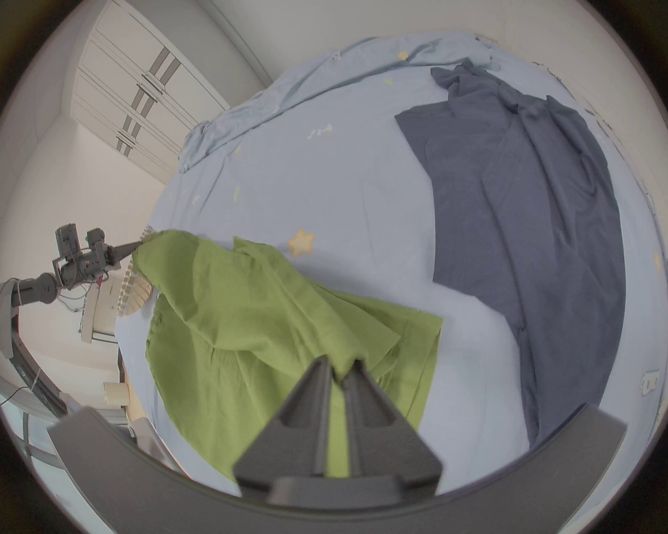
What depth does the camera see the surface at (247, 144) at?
41.7 centimeters

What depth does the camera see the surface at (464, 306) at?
12.4 centimeters

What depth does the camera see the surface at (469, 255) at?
12.8 centimeters

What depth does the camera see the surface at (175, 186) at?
67.2 centimeters

